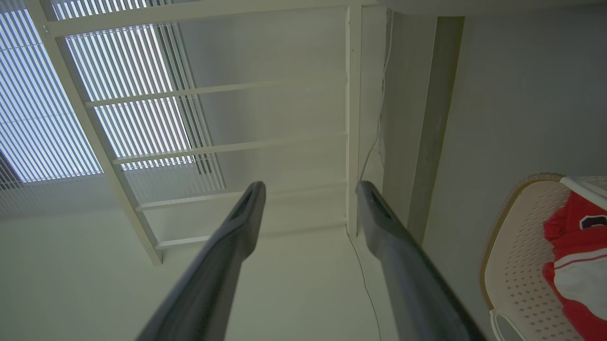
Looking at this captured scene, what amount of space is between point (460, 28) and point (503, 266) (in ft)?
1.741

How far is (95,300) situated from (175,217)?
463 mm

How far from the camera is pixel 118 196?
0.813m

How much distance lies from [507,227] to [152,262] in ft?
3.860

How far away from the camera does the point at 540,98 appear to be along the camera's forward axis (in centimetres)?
39.0

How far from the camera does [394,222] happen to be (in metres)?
0.082

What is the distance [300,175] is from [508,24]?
33.71 inches

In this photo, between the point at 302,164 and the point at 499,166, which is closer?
the point at 499,166

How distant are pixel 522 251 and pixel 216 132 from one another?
39.97 inches

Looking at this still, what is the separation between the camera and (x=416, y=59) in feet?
2.100

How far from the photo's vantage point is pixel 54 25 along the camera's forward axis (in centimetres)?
58.2

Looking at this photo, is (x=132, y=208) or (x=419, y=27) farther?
(x=132, y=208)

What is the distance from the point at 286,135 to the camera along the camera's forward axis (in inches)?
40.79

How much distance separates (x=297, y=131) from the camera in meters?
1.033

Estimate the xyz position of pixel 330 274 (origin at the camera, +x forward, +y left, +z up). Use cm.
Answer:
(96.0, -11.7, -43.3)

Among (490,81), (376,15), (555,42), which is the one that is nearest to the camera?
(555,42)

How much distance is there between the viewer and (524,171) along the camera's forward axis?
442 millimetres

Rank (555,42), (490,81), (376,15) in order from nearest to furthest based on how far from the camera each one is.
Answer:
(555,42)
(490,81)
(376,15)

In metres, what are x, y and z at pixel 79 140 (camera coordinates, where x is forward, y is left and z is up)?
(1.001, 1.000, 0.136)

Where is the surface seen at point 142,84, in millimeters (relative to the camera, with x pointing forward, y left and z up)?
(792, 559, 301)

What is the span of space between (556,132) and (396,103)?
46.8 centimetres

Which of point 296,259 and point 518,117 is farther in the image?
point 296,259

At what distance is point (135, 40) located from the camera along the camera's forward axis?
72.3 cm
